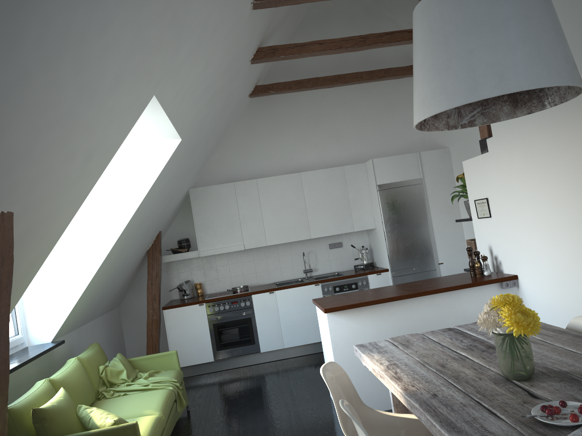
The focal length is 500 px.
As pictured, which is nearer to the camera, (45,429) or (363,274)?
(45,429)

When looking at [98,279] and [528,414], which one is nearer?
[528,414]

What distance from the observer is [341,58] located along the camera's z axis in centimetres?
738

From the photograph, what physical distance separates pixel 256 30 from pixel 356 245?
3.48 meters

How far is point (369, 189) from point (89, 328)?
388cm

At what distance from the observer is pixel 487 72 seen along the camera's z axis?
1.90 metres

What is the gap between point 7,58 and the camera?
1669 mm

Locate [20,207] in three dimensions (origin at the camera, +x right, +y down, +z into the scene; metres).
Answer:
(-1.28, -0.05, 2.38)

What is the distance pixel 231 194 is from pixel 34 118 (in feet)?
15.2

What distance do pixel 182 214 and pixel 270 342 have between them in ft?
7.12

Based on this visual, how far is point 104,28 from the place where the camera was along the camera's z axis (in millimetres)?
2151

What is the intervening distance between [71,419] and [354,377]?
2152 millimetres

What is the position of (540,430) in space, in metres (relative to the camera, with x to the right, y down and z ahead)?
(0.83, 0.71, 1.68)

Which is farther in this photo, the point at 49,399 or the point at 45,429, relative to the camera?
the point at 49,399

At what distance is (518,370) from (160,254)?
16.7ft

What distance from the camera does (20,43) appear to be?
1.69 metres

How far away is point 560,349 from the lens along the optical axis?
8.24 ft

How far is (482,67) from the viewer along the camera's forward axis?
1.91 metres

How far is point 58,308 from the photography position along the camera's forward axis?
177 inches

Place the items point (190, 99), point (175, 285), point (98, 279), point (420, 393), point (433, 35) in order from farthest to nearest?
point (175, 285) > point (98, 279) > point (190, 99) > point (420, 393) > point (433, 35)

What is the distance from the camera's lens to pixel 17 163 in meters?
2.13

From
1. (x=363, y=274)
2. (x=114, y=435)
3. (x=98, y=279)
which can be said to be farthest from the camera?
(x=363, y=274)

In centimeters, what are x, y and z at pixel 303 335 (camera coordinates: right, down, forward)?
(16, 150, 640)
